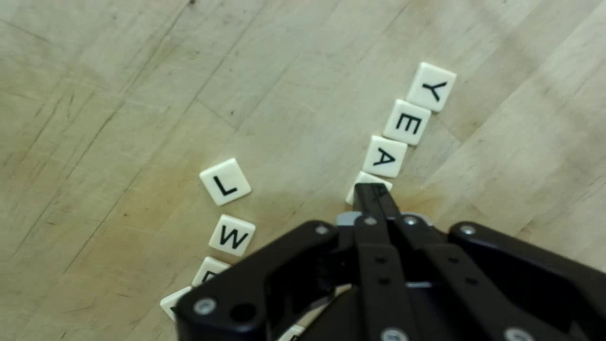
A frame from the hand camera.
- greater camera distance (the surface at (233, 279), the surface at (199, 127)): the surface at (199, 127)
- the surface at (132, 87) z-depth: 15.0 centimeters
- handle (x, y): not in frame
